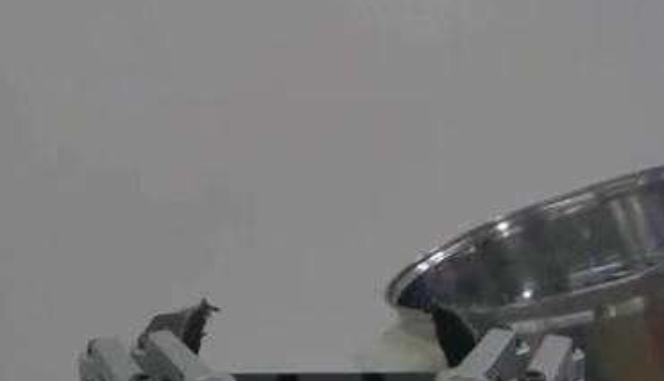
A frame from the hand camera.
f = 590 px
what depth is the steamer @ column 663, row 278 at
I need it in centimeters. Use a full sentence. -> The steamer @ column 663, row 278 has a depth from the camera of 30 cm.
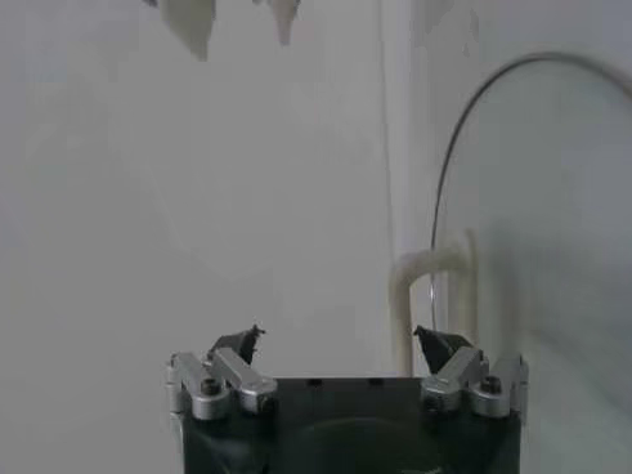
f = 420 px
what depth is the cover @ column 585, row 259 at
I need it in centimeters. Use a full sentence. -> The cover @ column 585, row 259 has a depth from the camera of 19 cm.
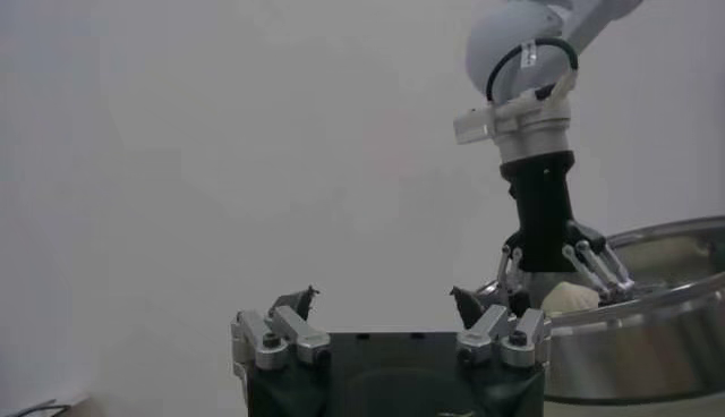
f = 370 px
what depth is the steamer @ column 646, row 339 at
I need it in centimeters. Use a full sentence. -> The steamer @ column 646, row 339 has a depth from the camera of 27 cm.
